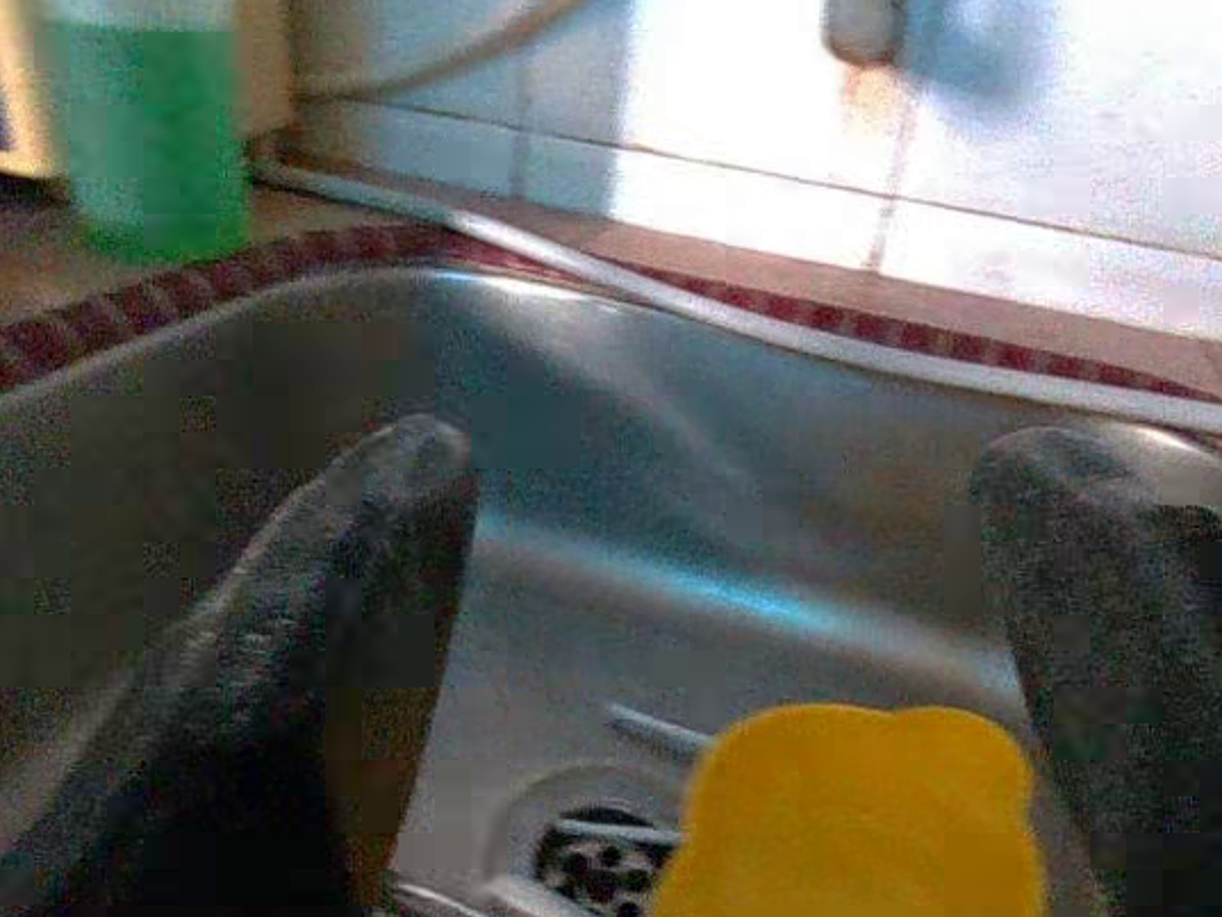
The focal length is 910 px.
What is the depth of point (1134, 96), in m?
0.378
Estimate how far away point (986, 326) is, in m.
0.386
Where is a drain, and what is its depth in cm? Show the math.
Position in the image: (599, 854)
Edges: (580, 906), (621, 810)
Size in pixels = √((621 - 580)² + (906 - 810)²) = 104 px
Real size ≈ 3.5 cm
Depth = focal length × real size / size in pixels = 910 × 3.5 / 104 = 30.6 cm
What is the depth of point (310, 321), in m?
0.380
